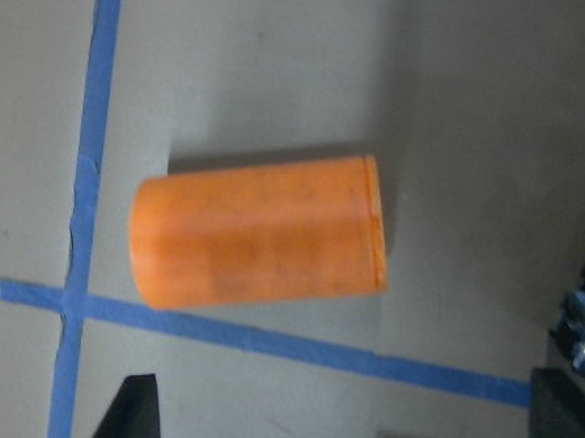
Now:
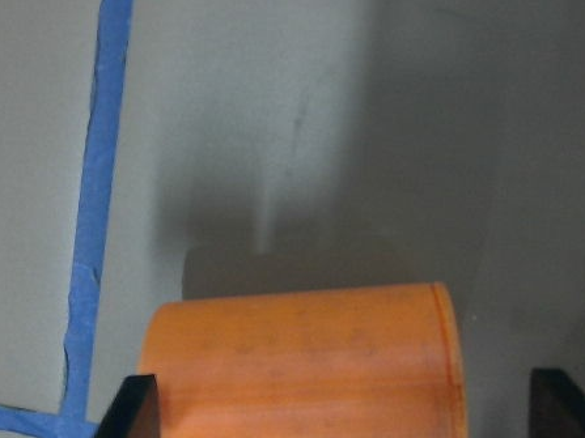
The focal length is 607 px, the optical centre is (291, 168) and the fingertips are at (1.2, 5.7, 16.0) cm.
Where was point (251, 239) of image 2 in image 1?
[223, 133]
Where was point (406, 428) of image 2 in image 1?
[336, 252]
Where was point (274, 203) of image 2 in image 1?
[241, 102]
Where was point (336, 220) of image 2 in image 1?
[291, 115]
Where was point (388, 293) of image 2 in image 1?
[327, 161]
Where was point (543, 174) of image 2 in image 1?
[456, 74]
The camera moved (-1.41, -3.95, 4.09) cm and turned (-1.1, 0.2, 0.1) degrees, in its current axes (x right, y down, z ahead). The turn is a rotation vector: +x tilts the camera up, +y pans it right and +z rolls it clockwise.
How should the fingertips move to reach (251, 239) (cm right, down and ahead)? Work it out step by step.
In image 1: (223, 133)
Lens distortion: small
Without the rotation = (223, 133) rotated by (1.1, -0.2, -0.1) degrees = (221, 121)
Shift in y = 121 - 239 = -118 px
Pixels from centre = 121 - 168 = -47 px
Depth = (focal length * move down - pixels from centre * move ahead) / shift = (607 * (-3.95) - (-47) * 4.09) / (-118) = (-2397.65 - (-192.23)) / (-118) = -2205.42 / (-118) = 18.7 cm
Right of the camera = (x - centre x) * depth / focal length = (251 - 291) * 18.7 / 607 = -1.2 cm
Down from the camera = (y - centre y) * depth / focal length = (239 - 168) * 18.7 / 607 = 2.2 cm
From the fingertips = (right, down, depth) - fingertips = (-1.2, 2.2, 18.7) - (1.2, 5.7, 16.0) = (-2.4, -3.5, 2.7) cm
Between the fingers? no
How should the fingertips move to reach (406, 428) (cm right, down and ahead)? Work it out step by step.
In image 1: (336, 252)
Lens distortion: small
Without the rotation = (336, 252) rotated by (1.1, -0.2, -0.1) degrees = (334, 240)
Shift in y = 240 - 428 = -188 px
Pixels from centre = 240 - 168 = 72 px
Depth = (focal length * move down - pixels from centre * move ahead) / shift = (607 * (-3.95) - 72 * 4.09) / (-188) = (-2397.65 - 294.48) / (-188) = -2692.13 / (-188) = 14.3 cm
Right of the camera = (x - centre x) * depth / focal length = (406 - 291) * 14.3 / 607 = 2.7 cm
Down from the camera = (y - centre y) * depth / focal length = (428 - 168) * 14.3 / 607 = 6.1 cm
From the fingertips = (right, down, depth) - fingertips = (2.7, 6.1, 14.3) - (1.2, 5.7, 16.0) = (1.5, 0.4, -1.7) cm
Between the fingers? yes
